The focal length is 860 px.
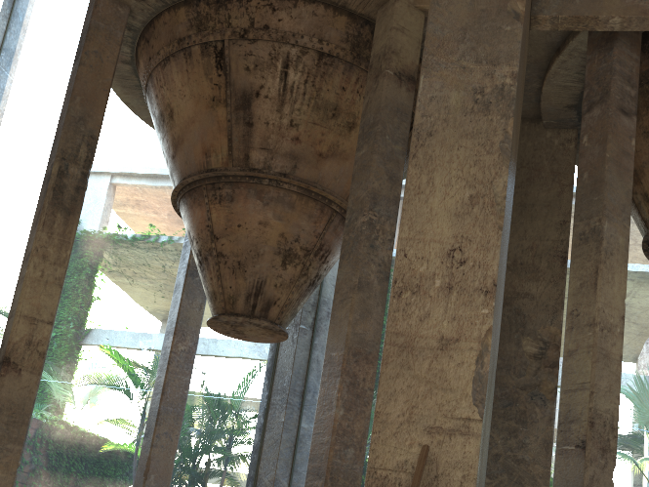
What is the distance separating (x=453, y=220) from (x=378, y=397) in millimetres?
1192

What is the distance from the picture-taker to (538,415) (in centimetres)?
812

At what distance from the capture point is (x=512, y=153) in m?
5.77

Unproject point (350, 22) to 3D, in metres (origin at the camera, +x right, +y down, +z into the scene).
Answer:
(0.25, -1.98, 8.16)

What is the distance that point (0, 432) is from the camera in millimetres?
6915

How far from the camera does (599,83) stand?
7167mm

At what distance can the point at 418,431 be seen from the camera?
15.7ft

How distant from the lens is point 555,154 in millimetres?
9213

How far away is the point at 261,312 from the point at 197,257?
0.90m

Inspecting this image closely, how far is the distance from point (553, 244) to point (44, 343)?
5.03 m

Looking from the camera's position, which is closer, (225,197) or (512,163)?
(512,163)

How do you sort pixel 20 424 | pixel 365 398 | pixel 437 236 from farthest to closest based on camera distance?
pixel 20 424 > pixel 365 398 > pixel 437 236

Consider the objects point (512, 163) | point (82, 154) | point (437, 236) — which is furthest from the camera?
point (82, 154)

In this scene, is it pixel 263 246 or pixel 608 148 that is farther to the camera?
pixel 263 246

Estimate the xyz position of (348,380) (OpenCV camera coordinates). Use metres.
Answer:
(0.19, 1.05, 6.51)

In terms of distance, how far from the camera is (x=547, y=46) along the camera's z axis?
8306 mm

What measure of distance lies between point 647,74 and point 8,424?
6.23 metres

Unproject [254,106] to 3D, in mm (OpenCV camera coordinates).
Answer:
(-642, -1237, 8155)

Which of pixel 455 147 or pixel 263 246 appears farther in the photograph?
pixel 263 246

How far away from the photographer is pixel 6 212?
2506 cm

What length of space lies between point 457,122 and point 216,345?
40189mm

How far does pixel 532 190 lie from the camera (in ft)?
29.9

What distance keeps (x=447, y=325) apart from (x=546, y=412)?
360 cm
